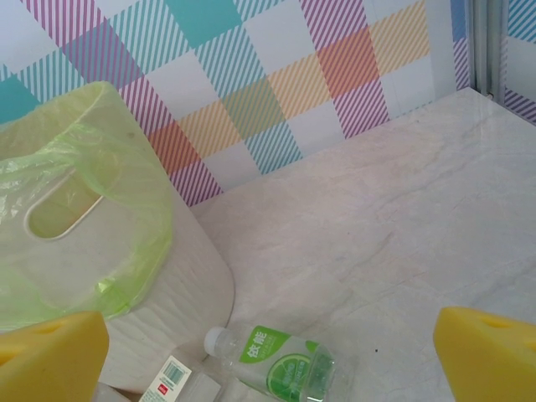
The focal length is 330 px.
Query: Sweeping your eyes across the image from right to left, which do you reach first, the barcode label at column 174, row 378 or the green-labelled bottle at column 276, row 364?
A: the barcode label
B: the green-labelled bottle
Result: B
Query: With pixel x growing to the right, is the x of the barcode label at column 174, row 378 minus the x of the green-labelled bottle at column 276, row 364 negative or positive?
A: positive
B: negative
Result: B
